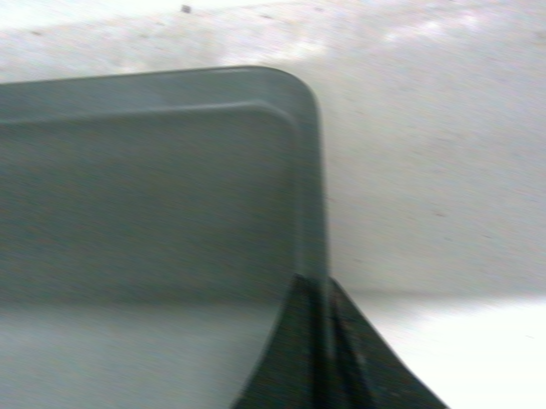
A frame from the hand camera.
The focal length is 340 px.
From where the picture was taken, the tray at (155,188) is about 14.5 centimeters away.
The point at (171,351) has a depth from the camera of 10.2 centimeters.
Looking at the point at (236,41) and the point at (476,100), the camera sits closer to the point at (476,100).
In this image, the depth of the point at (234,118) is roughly 17.0 centimeters.
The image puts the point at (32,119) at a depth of 18.6 centimeters.
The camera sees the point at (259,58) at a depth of 20.0 centimeters.
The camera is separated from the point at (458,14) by 20.5 centimeters.
